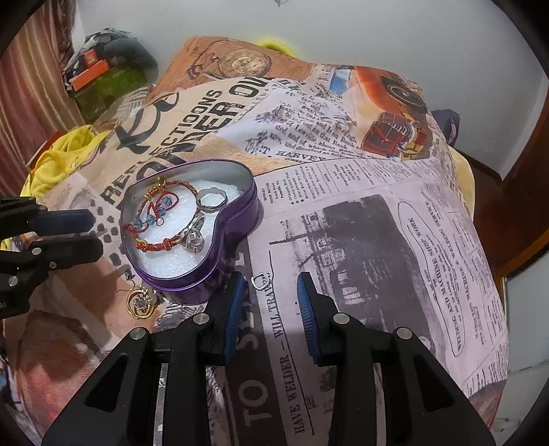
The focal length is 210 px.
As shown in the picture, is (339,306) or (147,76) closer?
(339,306)

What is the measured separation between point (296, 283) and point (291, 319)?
0.022 metres

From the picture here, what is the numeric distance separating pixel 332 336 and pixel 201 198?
117 millimetres

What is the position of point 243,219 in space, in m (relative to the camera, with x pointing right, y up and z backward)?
(-0.016, 0.005, -0.136)

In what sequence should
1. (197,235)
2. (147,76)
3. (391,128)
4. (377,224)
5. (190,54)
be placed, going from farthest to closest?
(147,76), (190,54), (391,128), (377,224), (197,235)

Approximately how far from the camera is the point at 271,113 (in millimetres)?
213

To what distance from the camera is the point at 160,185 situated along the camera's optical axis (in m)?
0.150

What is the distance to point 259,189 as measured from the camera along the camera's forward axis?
174mm

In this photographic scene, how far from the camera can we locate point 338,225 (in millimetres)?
144

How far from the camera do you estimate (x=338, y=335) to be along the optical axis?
0.069m

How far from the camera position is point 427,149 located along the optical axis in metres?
0.233

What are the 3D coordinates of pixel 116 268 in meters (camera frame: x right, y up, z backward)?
(-0.114, -0.032, -0.128)

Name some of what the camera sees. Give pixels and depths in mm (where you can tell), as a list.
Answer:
- small silver ring (261,280)
- heart tin (219,247): 113 mm

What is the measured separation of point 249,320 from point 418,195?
17.6 cm

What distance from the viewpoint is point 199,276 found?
0.336 feet

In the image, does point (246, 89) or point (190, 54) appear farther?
point (190, 54)

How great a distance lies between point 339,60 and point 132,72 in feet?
4.700

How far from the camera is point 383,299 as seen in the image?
0.110 m
